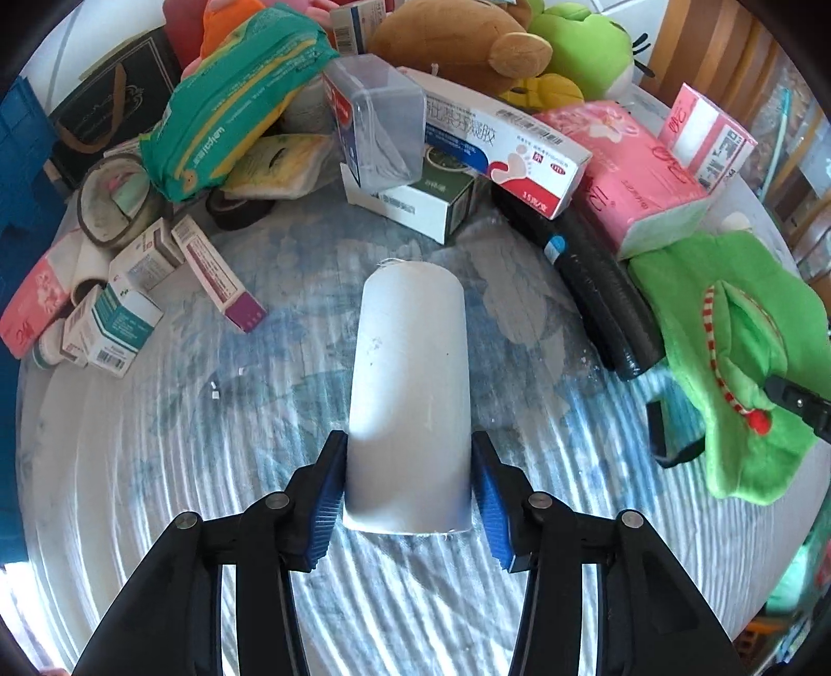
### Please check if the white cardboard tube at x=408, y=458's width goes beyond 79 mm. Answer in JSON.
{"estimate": false}

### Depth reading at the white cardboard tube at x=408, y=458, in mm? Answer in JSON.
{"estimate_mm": 91}

